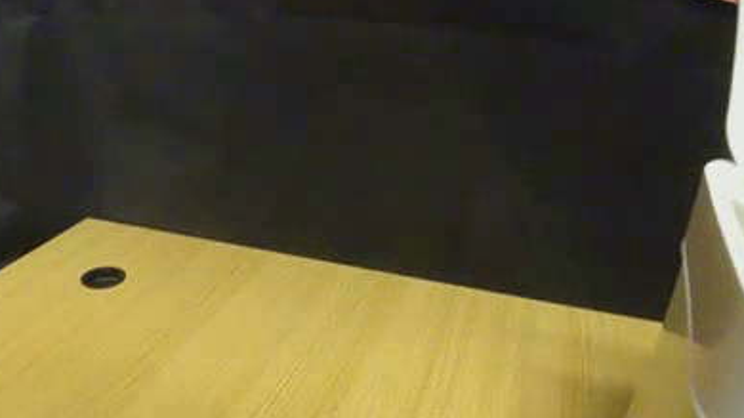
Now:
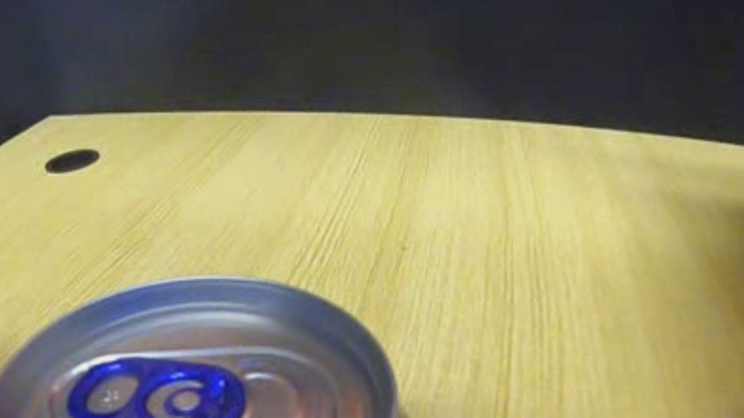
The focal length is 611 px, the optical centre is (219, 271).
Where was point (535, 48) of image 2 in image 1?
[494, 231]
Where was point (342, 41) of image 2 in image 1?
[337, 205]
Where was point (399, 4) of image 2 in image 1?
[386, 184]
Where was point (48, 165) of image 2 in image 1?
[84, 277]
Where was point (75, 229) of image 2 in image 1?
[103, 346]
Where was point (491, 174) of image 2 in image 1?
[429, 342]
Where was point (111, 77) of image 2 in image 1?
[146, 204]
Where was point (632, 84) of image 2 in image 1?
[575, 267]
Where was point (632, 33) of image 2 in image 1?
[580, 227]
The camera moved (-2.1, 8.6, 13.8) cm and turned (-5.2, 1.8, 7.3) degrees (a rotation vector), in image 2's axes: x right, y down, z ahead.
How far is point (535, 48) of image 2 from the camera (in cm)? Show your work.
Same point in image 1: (494, 231)
Lens distortion: too large to triangulate
Estimated depth ≈ 44.9 cm
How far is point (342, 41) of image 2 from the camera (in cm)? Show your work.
Same point in image 1: (337, 205)
Lens distortion: too large to triangulate
Estimated depth ≈ 53.1 cm
